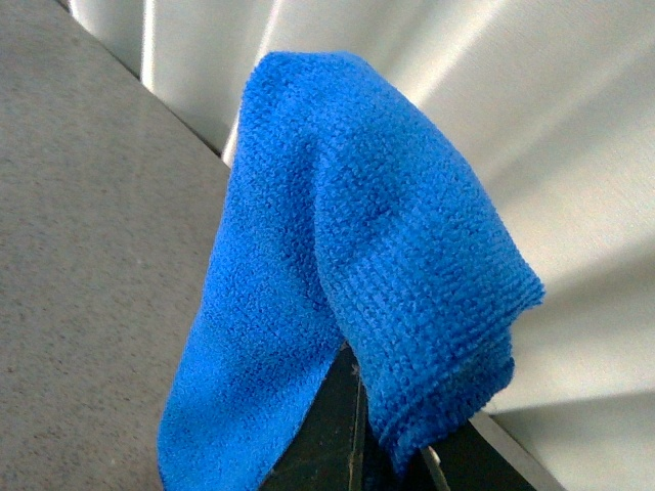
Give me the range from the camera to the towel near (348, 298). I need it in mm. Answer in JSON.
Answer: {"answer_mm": 75}
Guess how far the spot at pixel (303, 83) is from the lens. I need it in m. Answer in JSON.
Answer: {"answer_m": 0.092}
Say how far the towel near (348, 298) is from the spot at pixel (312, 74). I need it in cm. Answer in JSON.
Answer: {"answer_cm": 5.3}
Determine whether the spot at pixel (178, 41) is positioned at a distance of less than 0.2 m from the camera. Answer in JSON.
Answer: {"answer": false}
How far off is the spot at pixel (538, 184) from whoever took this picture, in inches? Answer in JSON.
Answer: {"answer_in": 13.3}
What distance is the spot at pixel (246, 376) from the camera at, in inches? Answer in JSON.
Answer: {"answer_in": 4.7}
